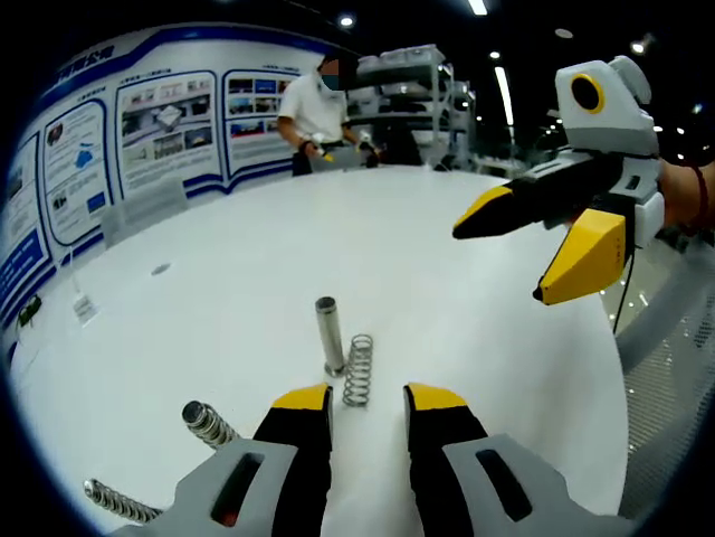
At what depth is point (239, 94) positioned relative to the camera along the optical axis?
1.516m

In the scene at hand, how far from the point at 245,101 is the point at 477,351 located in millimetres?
2542

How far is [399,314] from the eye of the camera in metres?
0.203

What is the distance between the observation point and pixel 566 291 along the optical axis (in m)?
0.061

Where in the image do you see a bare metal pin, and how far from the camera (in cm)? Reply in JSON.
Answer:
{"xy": [326, 333], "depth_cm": 13.1}

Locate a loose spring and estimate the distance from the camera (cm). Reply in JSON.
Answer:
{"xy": [358, 370], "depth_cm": 14.9}

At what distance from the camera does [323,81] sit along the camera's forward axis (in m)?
1.045

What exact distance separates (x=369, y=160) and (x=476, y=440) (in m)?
1.546

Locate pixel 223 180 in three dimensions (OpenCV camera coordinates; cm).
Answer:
(-129.6, -87.0, 179.9)

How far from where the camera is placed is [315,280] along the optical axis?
0.842 ft

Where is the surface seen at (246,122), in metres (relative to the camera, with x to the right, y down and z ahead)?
(-1.124, -1.455, 1.723)

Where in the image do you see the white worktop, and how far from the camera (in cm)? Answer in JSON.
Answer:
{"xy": [225, 281], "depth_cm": 25.9}

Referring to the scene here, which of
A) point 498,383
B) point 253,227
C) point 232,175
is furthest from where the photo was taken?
point 232,175

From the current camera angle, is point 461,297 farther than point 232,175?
No

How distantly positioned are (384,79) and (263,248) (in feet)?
9.196

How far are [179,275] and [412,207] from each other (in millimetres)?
480

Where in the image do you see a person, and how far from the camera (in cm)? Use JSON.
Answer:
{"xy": [314, 112], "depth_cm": 113.8}

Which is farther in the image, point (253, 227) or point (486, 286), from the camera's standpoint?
point (253, 227)

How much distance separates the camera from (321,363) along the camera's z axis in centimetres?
15.9

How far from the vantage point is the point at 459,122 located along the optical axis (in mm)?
2667

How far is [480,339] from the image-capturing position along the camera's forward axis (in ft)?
0.557
